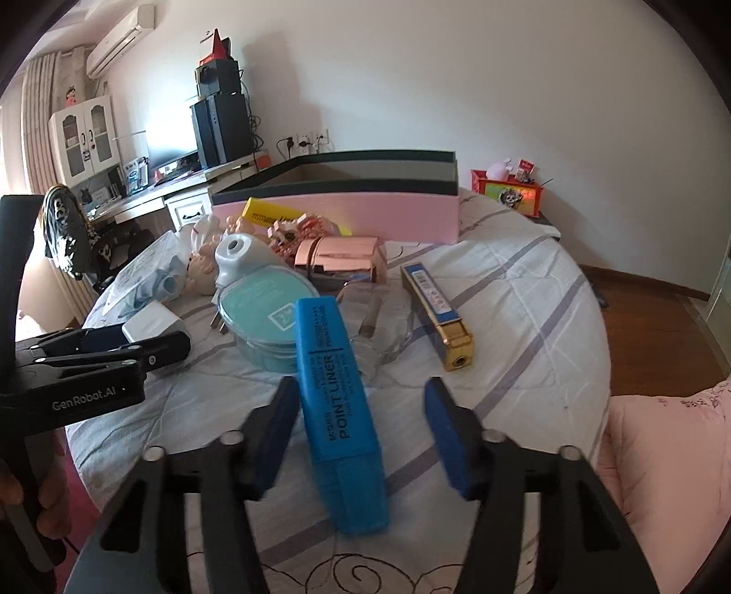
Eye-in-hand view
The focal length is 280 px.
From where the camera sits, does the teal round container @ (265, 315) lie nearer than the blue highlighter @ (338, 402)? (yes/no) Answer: no
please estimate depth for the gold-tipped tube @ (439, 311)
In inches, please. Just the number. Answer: 5.8
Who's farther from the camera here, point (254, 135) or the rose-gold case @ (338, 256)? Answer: point (254, 135)
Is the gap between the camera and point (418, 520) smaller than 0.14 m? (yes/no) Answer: yes
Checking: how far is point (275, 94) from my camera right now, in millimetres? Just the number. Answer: 1125
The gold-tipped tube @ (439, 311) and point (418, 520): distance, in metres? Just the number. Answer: 0.103
